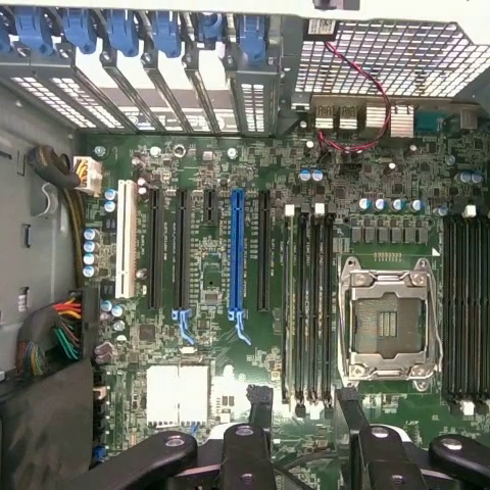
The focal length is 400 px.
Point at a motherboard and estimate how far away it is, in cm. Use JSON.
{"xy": [283, 264], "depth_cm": 30.9}
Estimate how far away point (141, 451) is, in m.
0.093
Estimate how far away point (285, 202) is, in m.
0.311
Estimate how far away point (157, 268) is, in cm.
30.1
